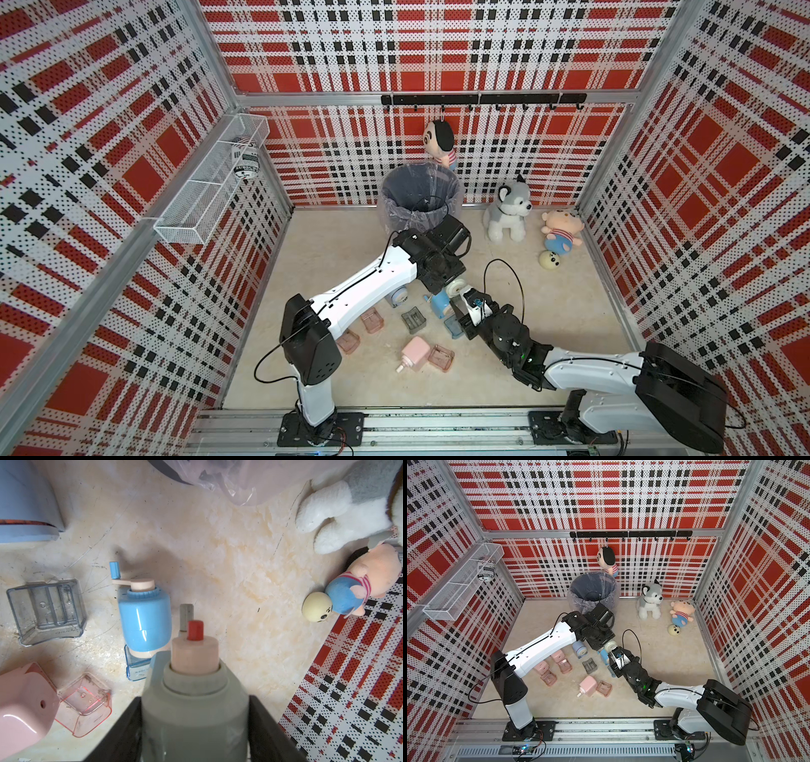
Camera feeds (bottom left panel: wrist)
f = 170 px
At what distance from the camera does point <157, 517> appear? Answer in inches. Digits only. 9.1
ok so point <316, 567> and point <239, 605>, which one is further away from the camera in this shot point <316, 567>
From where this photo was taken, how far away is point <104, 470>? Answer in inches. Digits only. 7.5
